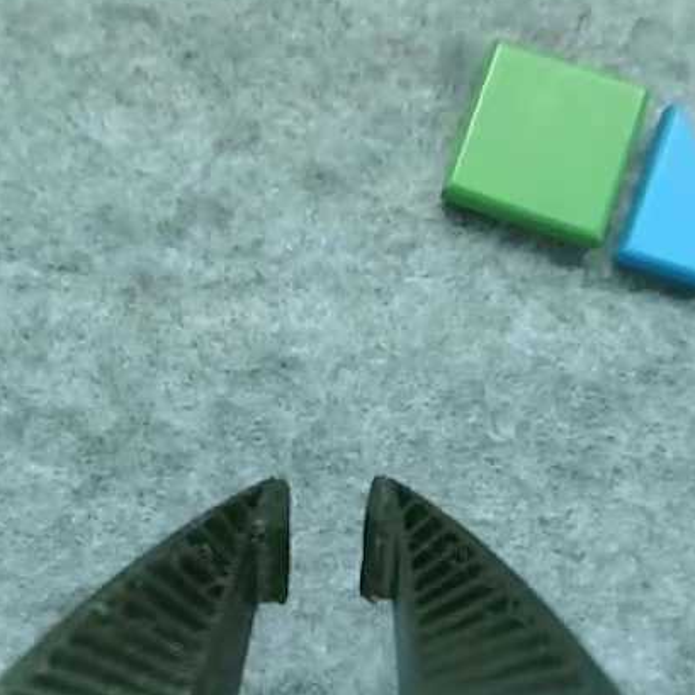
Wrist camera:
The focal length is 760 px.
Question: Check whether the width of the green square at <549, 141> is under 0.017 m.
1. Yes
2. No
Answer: 2.

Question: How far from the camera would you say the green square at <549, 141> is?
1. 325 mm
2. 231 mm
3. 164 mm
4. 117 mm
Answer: 3.

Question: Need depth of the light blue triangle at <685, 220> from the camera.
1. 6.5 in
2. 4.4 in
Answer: 1.

